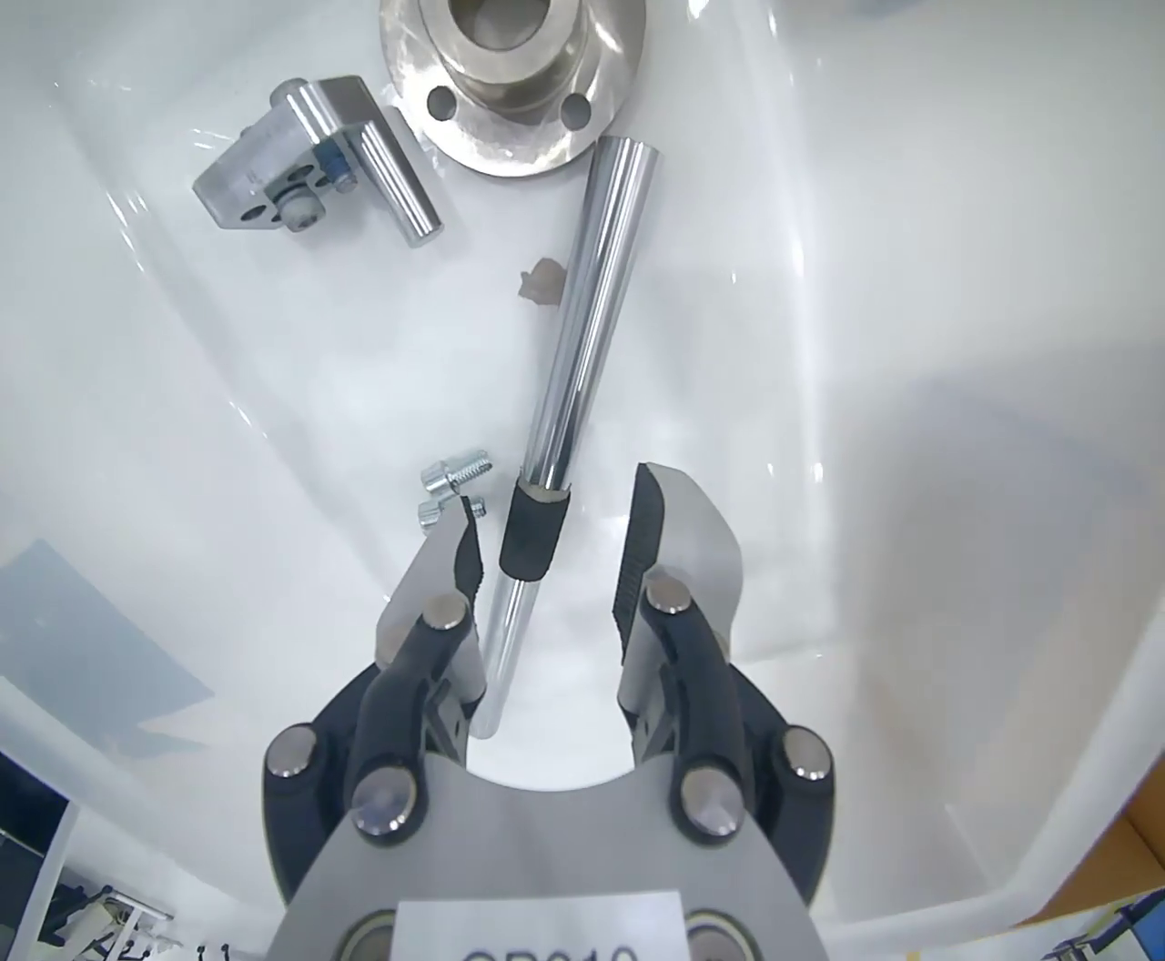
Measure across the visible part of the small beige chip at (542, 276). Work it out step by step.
True span: about 1.3 cm
Opposite edges: (538, 305), (546, 257)
Span in the image = sqrt((546 - 538)^2 + (305 - 257)^2) = 49 px
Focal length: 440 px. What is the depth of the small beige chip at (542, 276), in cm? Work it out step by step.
Distance from the camera = focal length * true span / span in the image = 440 * 1.3 / 49 = 11.7 cm
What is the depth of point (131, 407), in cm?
14.2
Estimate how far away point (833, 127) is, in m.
0.10
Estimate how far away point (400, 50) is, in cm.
9.1
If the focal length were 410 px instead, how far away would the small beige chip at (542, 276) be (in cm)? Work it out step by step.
Distance from the camera = focal length * true span / span in the image = 410 * 1.3 / 49 = 10.9 cm
